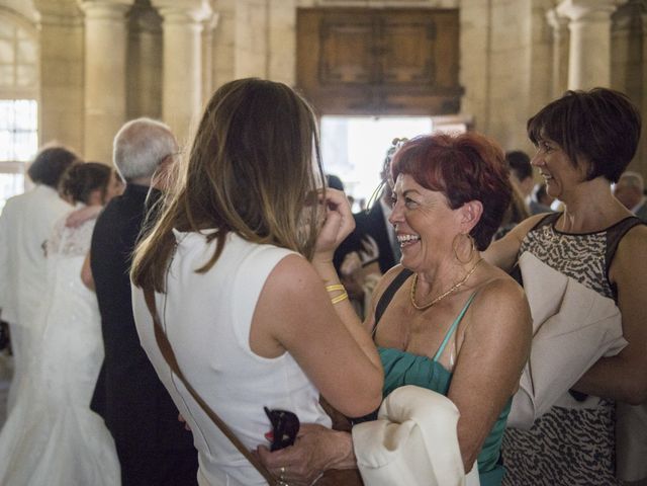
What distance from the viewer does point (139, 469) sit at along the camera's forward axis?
3557 millimetres

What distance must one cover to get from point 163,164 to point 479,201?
1717 millimetres

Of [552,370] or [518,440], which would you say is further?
[518,440]

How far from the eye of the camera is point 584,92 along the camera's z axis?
2852 millimetres

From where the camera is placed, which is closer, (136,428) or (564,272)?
(564,272)

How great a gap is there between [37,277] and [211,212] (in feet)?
15.2

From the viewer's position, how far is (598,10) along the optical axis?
10.2m

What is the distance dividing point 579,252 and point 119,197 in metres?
2.00

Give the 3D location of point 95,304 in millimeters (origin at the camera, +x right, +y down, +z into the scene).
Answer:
(-1245, 334, 4750)

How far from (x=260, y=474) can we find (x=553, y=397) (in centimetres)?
100

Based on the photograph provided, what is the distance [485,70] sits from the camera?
12.1 metres

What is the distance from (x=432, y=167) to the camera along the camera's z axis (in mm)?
2301

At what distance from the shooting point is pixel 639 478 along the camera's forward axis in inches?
109

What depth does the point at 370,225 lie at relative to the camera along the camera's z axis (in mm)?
5270

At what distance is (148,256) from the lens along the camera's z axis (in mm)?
1915

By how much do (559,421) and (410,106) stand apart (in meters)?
9.66

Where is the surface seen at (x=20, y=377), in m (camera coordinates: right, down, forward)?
(-2.09, 0.92, 6.00)

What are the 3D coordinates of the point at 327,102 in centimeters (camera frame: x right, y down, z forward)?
(5, -195, 1213)

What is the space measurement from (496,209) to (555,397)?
1.92 feet

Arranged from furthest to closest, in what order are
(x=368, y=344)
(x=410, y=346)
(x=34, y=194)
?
1. (x=34, y=194)
2. (x=410, y=346)
3. (x=368, y=344)

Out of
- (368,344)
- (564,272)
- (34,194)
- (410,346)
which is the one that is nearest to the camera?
(368,344)

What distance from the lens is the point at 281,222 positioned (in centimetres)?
184

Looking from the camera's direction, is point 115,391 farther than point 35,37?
No
